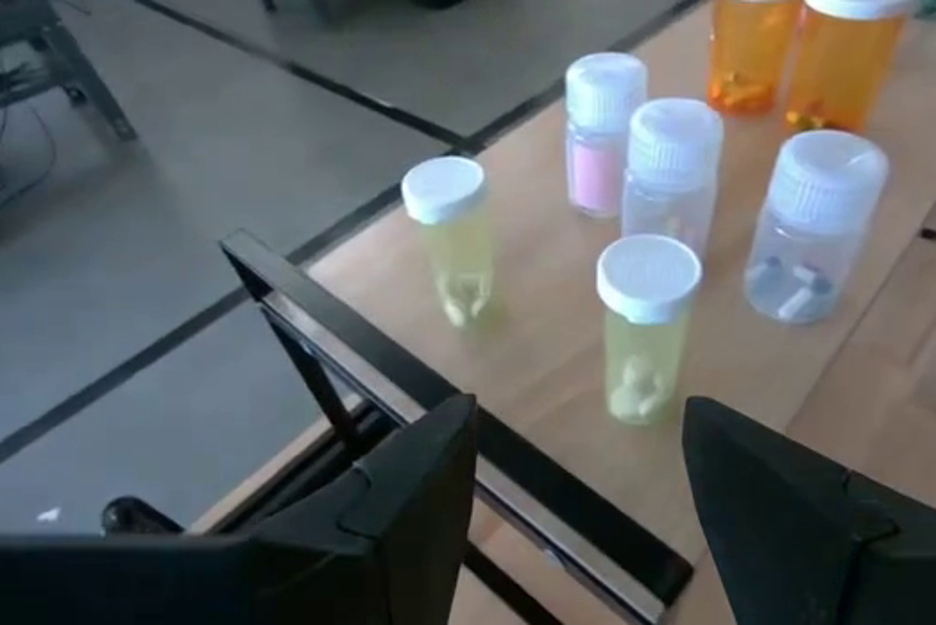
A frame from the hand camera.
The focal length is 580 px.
Query: A pointer held at the white cap at (648, 267) should indicate the yellow-green bottle at (446, 183). Which way in the image does it aim horizontally, right or left?
Result: left
Query: To carry something from the yellow-green bottle at (446, 183) over to the orange bottle at (736, 43), which direction in the camera image does the arm travel, left or right?
Result: right
Query: To slide the orange bottle at (736, 43) to the horizontal centre of the photo, which way should it move, left or right?
Result: left
Query: Would the camera flash's light be stronger by the time it reached the white cap at (648, 267) than at the orange bottle at (736, 43)?
Result: yes
Query: From which side should air be blown at the white cap at (648, 267) to move it away from the photo's middle, right or left?
Result: left
